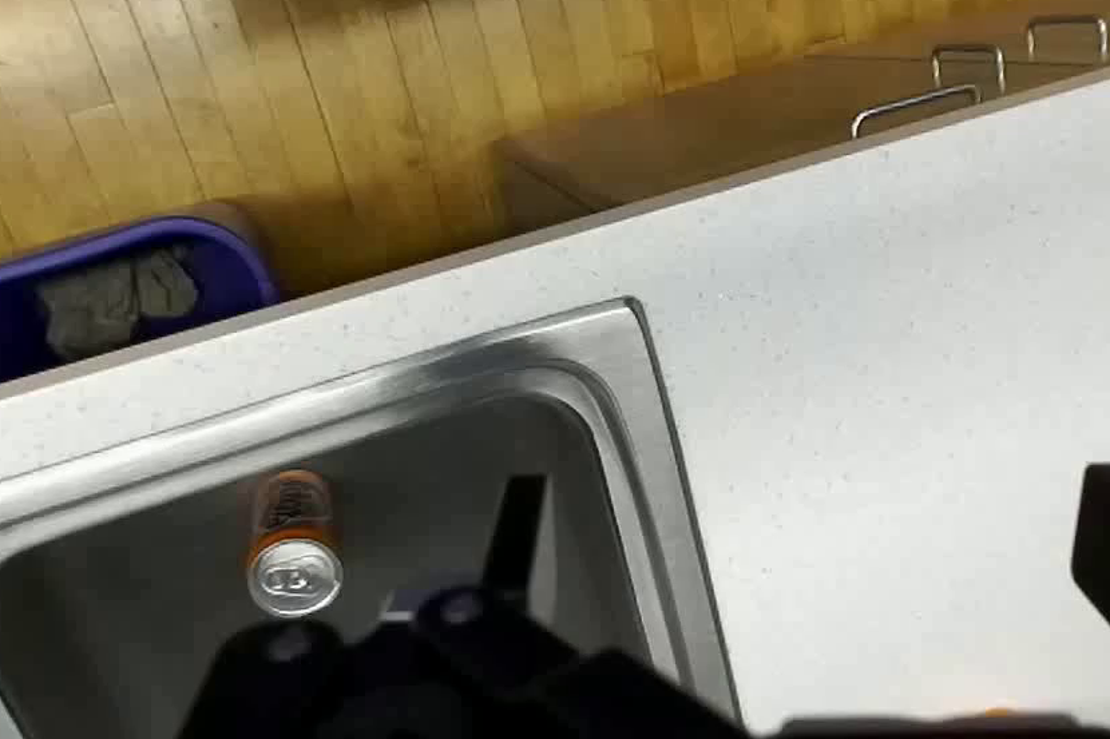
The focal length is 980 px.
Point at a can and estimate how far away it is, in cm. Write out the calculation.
Pixel: (292, 552)
Edge pixels: (252, 543), (336, 543)
Apparent size = 336 - 252 = 84 px
Actual size ≈ 4.9 cm
Depth = focal length × actual size / apparent size = 980 × 4.9 / 84 = 57.2 cm
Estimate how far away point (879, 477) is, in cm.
65.6
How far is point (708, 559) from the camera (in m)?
0.64
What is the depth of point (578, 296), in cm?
55.5
